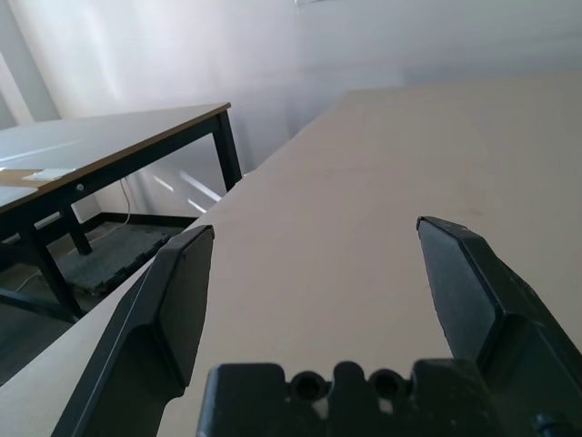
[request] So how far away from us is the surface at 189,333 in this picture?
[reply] approx. 3.8 in
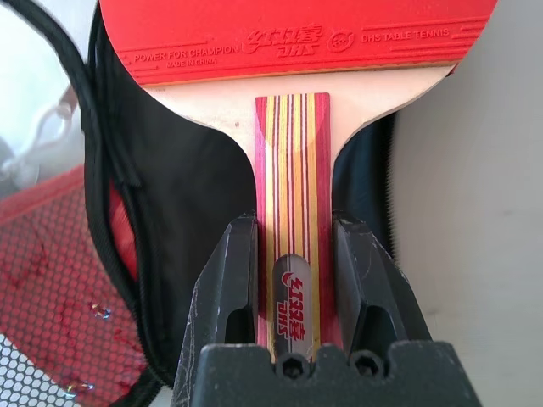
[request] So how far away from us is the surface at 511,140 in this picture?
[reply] approx. 5.6 in
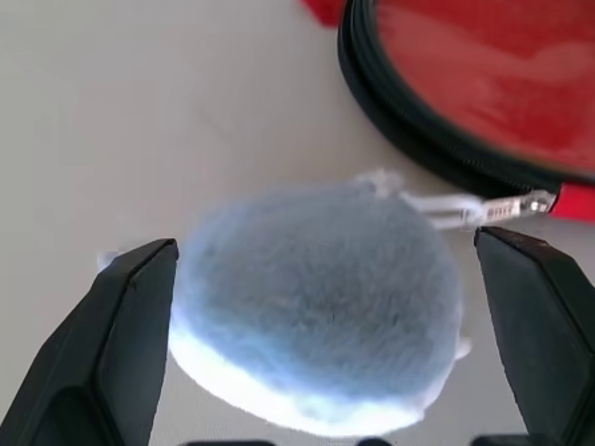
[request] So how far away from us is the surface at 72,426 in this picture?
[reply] approx. 2.9 in
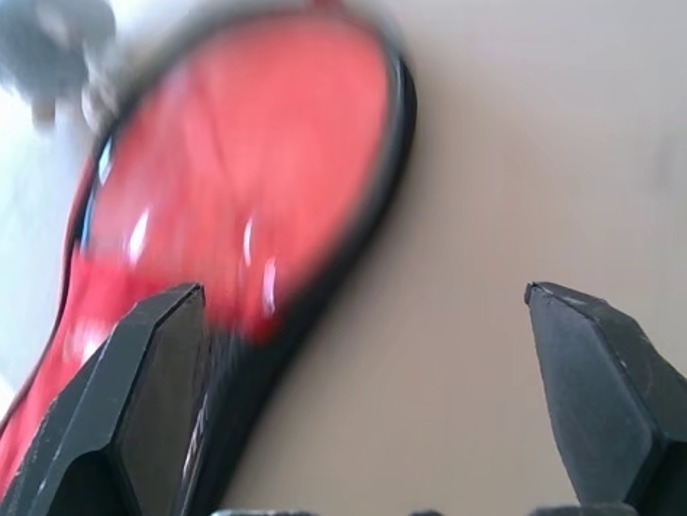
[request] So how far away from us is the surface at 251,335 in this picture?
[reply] approx. 8.5 in
